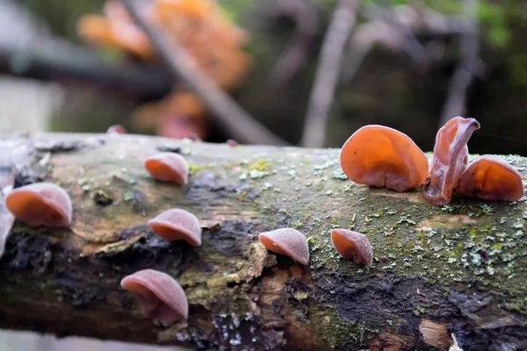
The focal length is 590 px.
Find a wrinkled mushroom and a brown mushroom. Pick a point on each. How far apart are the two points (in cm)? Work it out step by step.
Wrinkled mushroom: at (449, 160), depth ≈ 25.8 cm
Brown mushroom: at (384, 159), depth ≈ 27.2 cm
Difference across the image ≈ 2.5 cm
Depth difference = 27.2 - 25.8 = 1.4 cm
Straight-line distance = √(difference across the image² + depth difference²) = √(2.5² + 1.4²) = 2.9 cm
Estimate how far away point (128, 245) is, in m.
0.306
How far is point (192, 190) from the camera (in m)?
0.326
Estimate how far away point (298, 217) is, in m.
0.297
